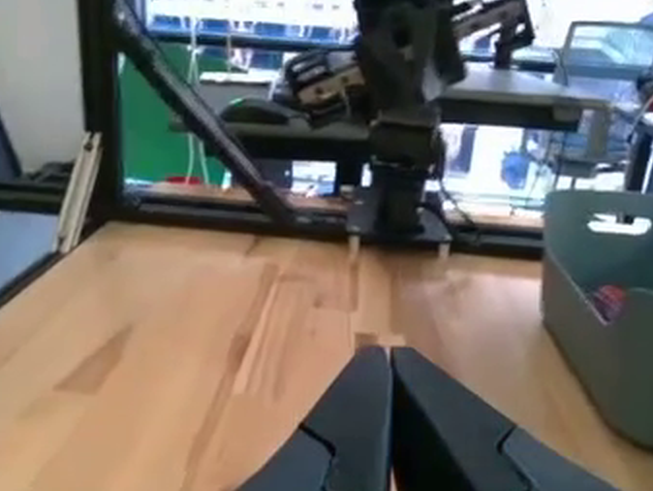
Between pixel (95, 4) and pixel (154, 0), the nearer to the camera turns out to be pixel (95, 4).
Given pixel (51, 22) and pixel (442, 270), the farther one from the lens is pixel (51, 22).
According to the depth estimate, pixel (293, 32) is 3.504 meters from the camera.
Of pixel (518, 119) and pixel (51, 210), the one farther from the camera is pixel (518, 119).
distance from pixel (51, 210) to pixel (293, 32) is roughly 2.951 meters
